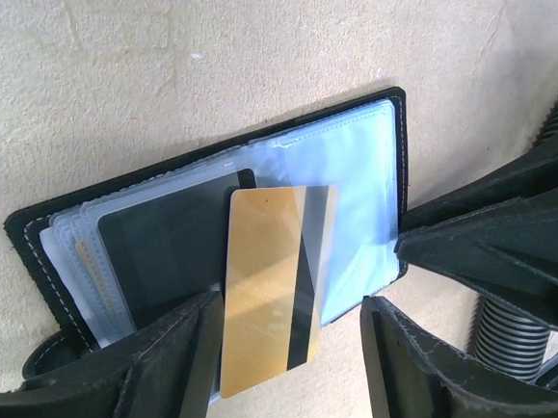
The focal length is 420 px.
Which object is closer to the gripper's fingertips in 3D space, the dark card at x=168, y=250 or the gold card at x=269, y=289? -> gold card
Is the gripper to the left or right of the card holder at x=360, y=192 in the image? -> left
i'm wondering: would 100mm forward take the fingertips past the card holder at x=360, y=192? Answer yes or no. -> Yes
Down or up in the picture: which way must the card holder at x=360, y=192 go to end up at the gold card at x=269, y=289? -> down
